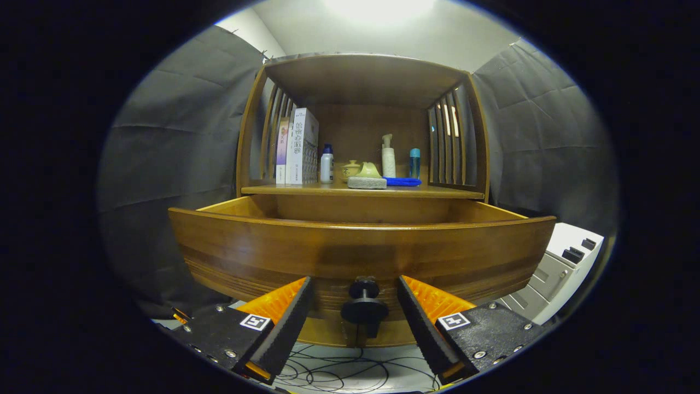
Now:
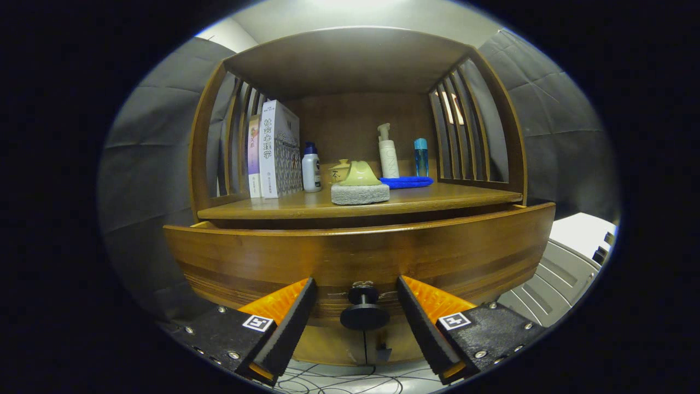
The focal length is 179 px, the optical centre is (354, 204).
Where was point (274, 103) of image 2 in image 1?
[304, 110]
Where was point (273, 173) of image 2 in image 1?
[300, 165]
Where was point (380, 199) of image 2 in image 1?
[380, 187]
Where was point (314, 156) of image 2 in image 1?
[330, 156]
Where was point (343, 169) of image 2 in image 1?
[353, 167]
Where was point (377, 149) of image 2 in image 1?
[380, 154]
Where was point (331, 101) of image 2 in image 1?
[346, 110]
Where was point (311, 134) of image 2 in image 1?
[328, 137]
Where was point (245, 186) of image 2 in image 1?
[273, 174]
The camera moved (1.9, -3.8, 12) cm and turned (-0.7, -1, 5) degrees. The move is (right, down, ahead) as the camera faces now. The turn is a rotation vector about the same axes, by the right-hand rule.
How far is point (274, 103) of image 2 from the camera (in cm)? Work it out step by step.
Same point in image 1: (304, 110)
Lens distortion: too large to triangulate
Depth ≈ 30.4 cm
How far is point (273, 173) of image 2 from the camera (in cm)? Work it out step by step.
Same point in image 1: (300, 165)
Lens distortion: too large to triangulate
Depth ≈ 33.1 cm
